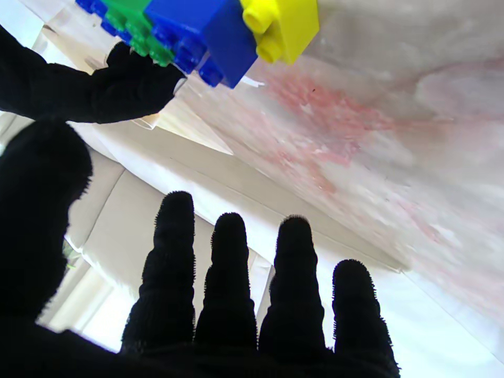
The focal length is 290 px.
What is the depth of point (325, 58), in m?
0.134
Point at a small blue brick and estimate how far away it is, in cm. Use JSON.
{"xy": [199, 29], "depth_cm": 9.1}
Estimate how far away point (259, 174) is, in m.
0.553
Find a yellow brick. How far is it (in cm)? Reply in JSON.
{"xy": [281, 20], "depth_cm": 9.4}
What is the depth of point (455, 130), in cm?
12.0
